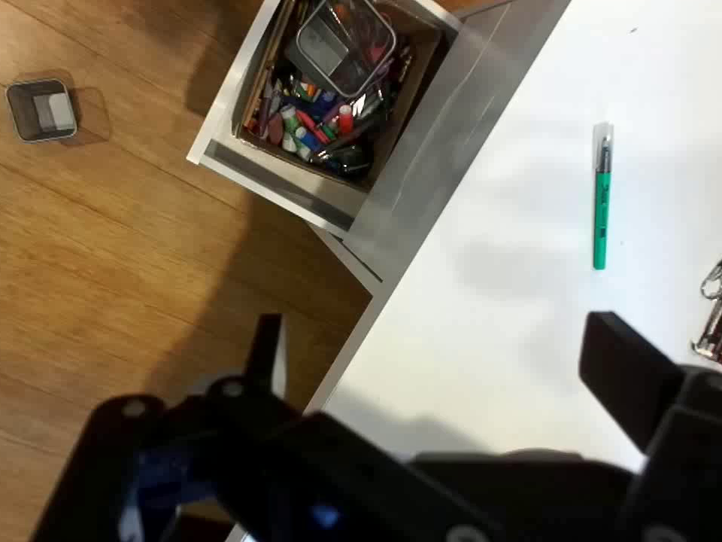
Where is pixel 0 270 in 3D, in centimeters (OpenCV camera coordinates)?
(-72.4, -0.1, 106.7)

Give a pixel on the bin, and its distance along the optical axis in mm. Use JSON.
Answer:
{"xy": [326, 54], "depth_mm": 726}

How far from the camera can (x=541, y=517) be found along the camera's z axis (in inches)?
3.34

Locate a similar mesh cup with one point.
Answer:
[29, 109]

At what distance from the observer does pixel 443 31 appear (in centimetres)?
72.3

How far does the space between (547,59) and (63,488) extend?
485mm

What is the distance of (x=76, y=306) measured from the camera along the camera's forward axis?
1.128 metres

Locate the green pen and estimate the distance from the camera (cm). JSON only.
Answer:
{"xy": [601, 207], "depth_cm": 51.5}

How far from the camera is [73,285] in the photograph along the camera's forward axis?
1.114m

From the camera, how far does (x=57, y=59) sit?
0.999 meters

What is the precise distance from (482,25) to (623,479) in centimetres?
65.1

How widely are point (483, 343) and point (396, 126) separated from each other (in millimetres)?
342

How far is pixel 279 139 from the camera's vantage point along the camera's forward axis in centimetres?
75.3

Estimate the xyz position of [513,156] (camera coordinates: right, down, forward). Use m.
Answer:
(0.131, -0.099, 0.487)

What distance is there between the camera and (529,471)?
0.313 feet

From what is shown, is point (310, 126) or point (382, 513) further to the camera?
point (310, 126)

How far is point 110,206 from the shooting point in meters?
1.093

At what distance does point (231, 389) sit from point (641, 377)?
0.095m

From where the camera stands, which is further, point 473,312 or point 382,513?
point 473,312

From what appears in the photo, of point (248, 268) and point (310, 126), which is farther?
point (248, 268)
